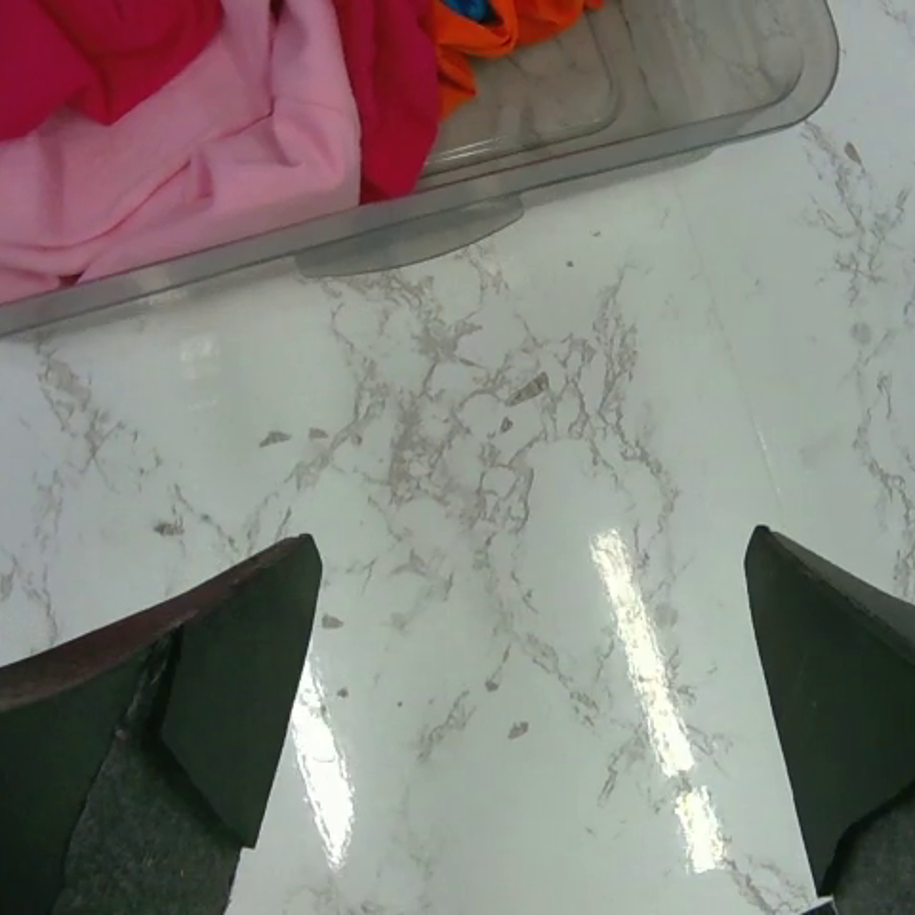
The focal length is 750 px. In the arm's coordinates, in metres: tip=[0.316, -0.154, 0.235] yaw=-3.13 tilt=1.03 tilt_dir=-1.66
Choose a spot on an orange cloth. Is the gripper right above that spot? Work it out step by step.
Orange cloth: pixel (498, 39)
Going straight down, the gripper lands at: (460, 564)
Gap right in the image ≈ 0.011 m
Gap up in the image ≈ 0.236 m
Image right, in the arm's axes = (cos(yaw), sin(yaw)) = (cos(-3.13), sin(-3.13)) = (-1.000, -0.012)
Image up, in the arm's axes = (-sin(yaw), cos(yaw)) = (0.012, -1.000)
Move = gap right × image right + gap up × image up = 0.011 × (-1.000, -0.012) + 0.236 × (0.012, -1.000) = (-0.008, -0.236) m
Goal = tip + move = (0.316, -0.154) + (-0.008, -0.236) = (0.308, -0.390) m
Distance to move = √((-0.008)² + (-0.236)²) = 0.236 m
Lined up (within 0.02 m)? 0.236 ≥ 0.02, so no
